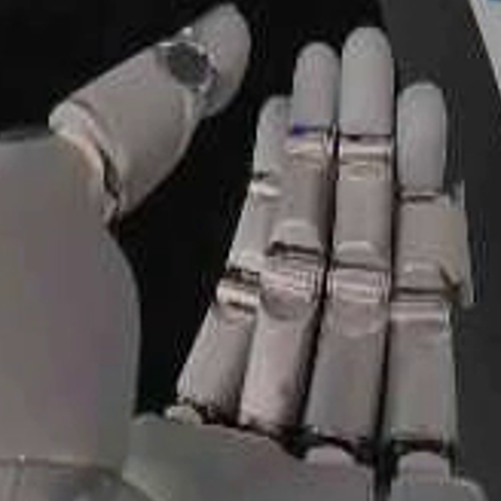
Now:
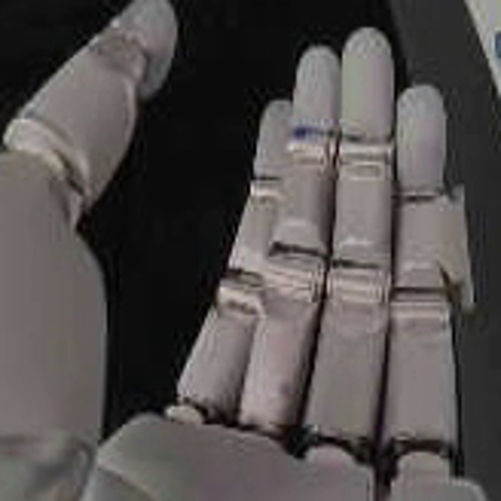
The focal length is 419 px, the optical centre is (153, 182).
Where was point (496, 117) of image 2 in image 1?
[479, 56]
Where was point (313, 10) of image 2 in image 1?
out of view
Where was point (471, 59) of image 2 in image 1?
out of view
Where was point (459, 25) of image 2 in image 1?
out of view
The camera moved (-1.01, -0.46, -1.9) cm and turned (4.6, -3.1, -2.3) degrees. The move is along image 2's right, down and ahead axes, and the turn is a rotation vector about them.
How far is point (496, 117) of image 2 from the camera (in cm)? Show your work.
Match in image 1: (479, 56)
Lens distortion: too large to triangulate
Depth ≈ 25.7 cm
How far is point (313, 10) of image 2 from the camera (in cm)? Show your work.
Match in image 1: out of view, so can't triangulate
Depth ≈ 71.4 cm
